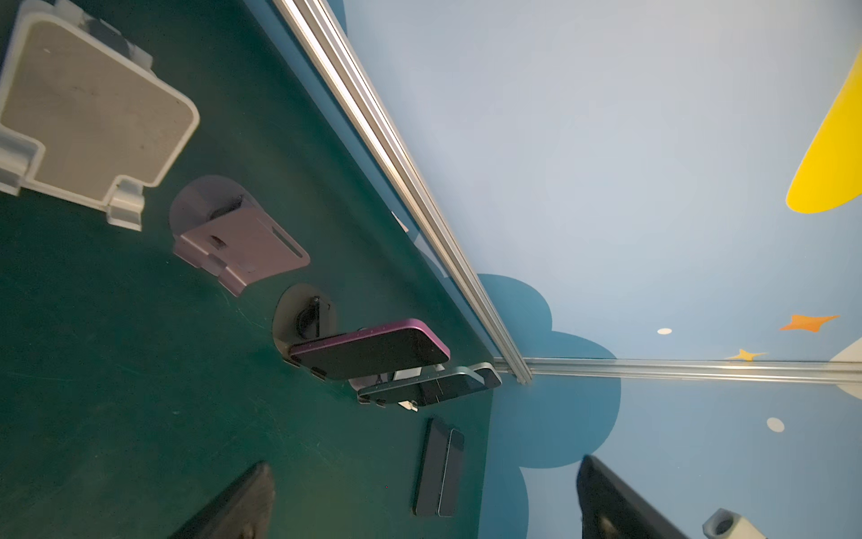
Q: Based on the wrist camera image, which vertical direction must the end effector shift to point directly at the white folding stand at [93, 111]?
Seen from the hand camera, aiming at the white folding stand at [93, 111] calls for a shift up.

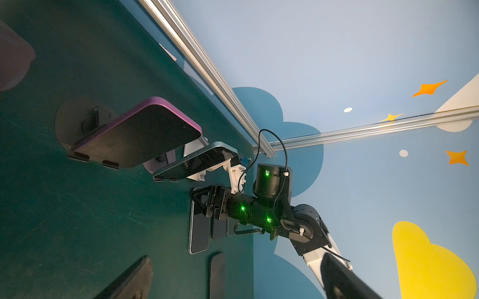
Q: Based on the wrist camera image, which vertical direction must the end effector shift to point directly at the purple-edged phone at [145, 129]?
Seen from the hand camera, aiming at the purple-edged phone at [145, 129] calls for a shift up.

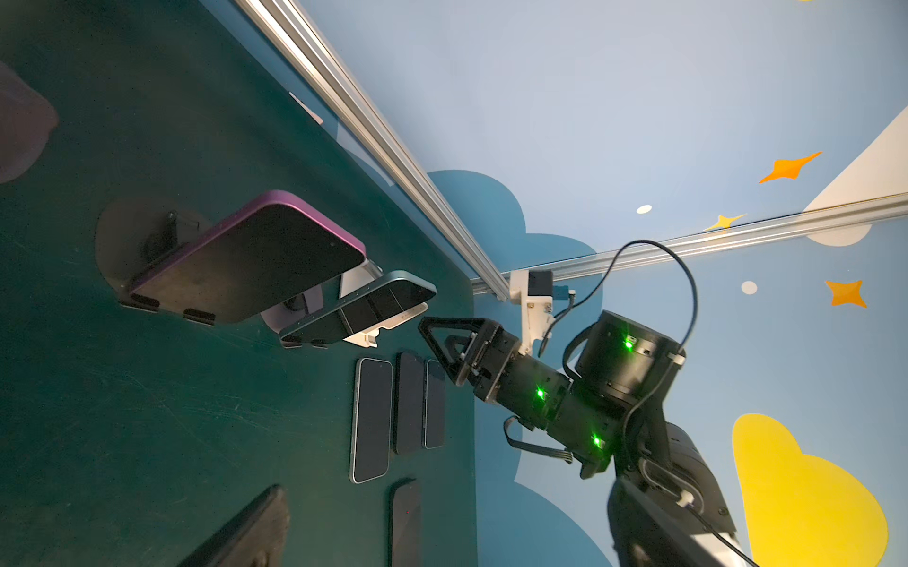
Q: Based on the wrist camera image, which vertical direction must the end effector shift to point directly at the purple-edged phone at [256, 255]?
Seen from the hand camera, aiming at the purple-edged phone at [256, 255] calls for a shift up.

